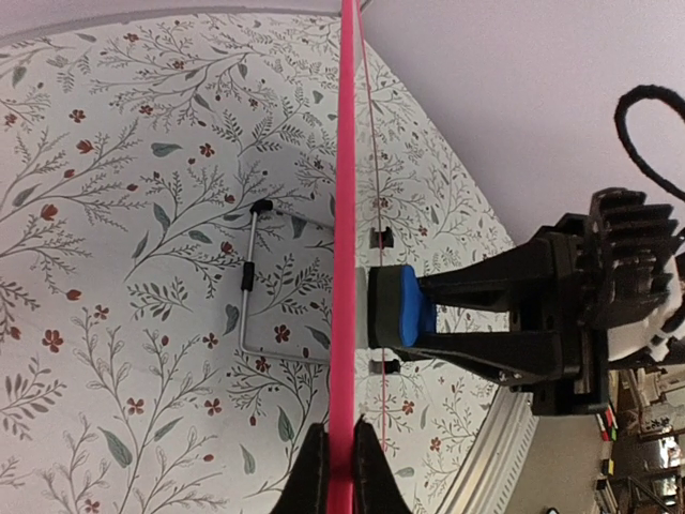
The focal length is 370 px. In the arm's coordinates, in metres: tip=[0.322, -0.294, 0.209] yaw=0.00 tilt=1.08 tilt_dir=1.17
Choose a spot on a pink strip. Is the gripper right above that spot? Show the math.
Pink strip: at (340, 427)
Spot straight below the gripper: (183, 425)
Error right in the picture ≈ -0.008 m, after correcting for the viewing angle (in raw pixels, the point is right of the landing spot)
Error up in the picture ≈ 0.002 m
Picture right, in the arm's axes = (cos(yaw), sin(yaw)) = (cos(0.00), sin(0.00)) = (1.000, 0.000)
Picture up, in the arm's axes = (-sin(yaw), cos(yaw)) = (0.000, 1.000)
Move = error right * picture right + error up * picture up = -0.008 * (1.000, 0.000) + 0.002 * (0.000, 1.000) = (-0.008, 0.002) m
Goal = tip + move = (0.322, -0.294) + (-0.008, 0.002) = (0.314, -0.292) m
Length of the move = sqrt((-0.008)^2 + 0.002^2) = 0.008 m
Lined up (within 0.02 m)? 0.008 < 0.02, so yes
